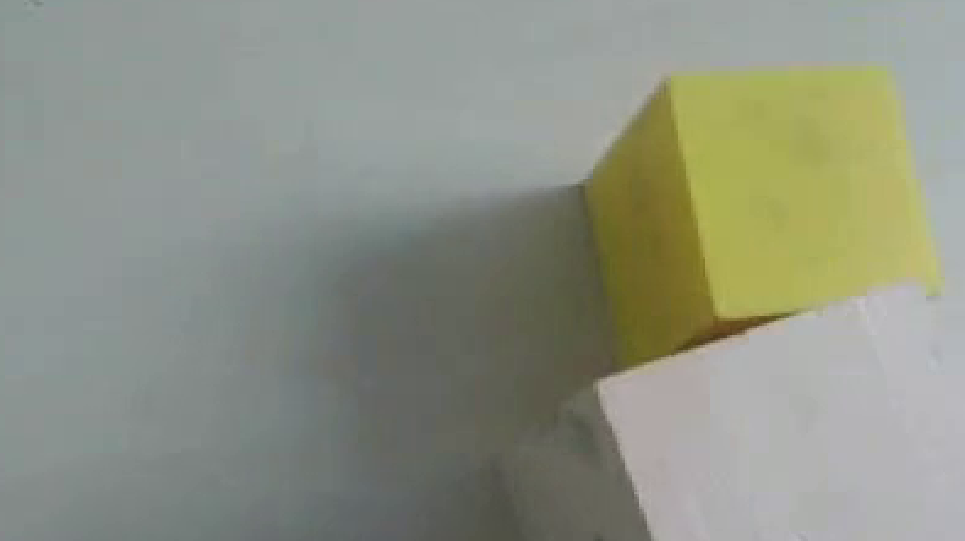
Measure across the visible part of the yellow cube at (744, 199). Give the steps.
Actual size ≈ 8.2 cm
Opposite edges: (595, 234), (910, 161)
Apparent size = sqrt((910 - 595)^2 + (234 - 161)^2) = 323 px
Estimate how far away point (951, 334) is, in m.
0.36
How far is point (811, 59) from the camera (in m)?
0.36
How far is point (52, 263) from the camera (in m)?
0.28
